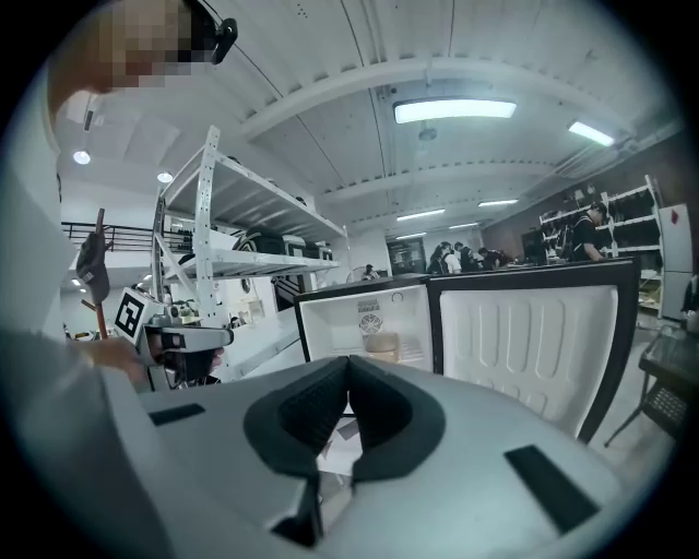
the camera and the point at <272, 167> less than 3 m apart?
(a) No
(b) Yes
b
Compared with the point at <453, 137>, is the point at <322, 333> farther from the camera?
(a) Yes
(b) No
b
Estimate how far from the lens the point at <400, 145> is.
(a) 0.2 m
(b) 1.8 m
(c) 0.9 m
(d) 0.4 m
b
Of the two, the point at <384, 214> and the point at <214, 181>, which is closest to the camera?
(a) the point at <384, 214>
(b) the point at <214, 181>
b
